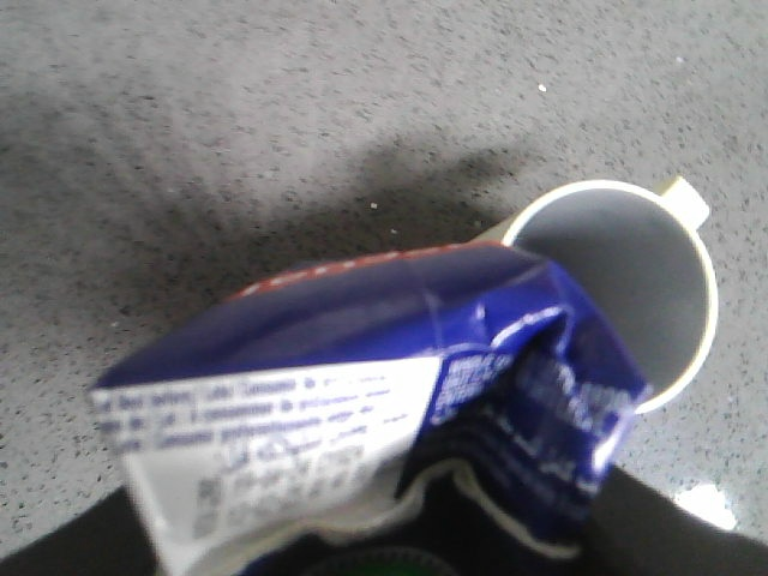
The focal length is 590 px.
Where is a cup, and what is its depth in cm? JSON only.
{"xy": [628, 240], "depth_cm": 24.8}
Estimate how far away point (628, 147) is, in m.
0.324
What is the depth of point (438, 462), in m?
0.078
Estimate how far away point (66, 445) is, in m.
0.266
